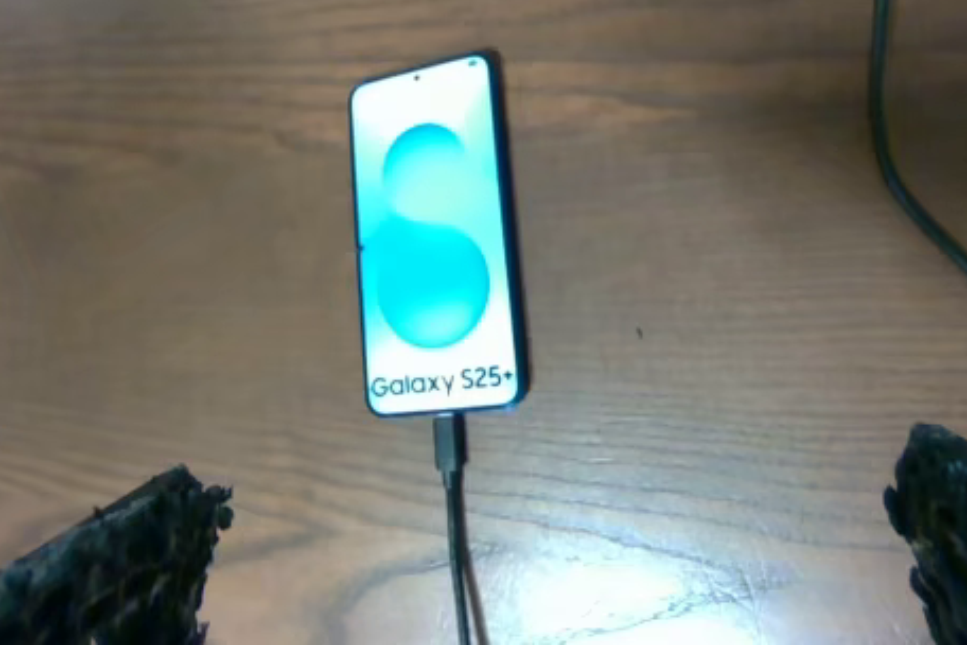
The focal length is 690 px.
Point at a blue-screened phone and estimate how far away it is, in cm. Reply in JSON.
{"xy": [440, 287], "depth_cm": 29.6}
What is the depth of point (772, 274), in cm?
26.5
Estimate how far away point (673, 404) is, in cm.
27.1
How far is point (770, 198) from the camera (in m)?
0.269
